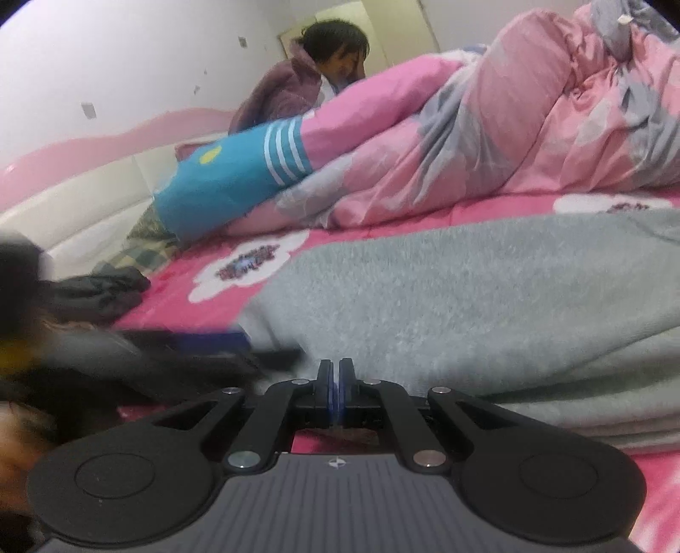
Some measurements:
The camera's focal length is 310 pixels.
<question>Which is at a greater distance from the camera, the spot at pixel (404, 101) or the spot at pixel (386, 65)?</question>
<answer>the spot at pixel (386, 65)</answer>
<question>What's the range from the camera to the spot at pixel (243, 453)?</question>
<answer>Close to 5.9 cm.</answer>
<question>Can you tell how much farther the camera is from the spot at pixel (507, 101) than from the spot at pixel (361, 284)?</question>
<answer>By about 8.7 cm.</answer>
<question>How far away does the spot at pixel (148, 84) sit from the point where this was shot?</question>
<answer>Approximately 102.2 cm.</answer>
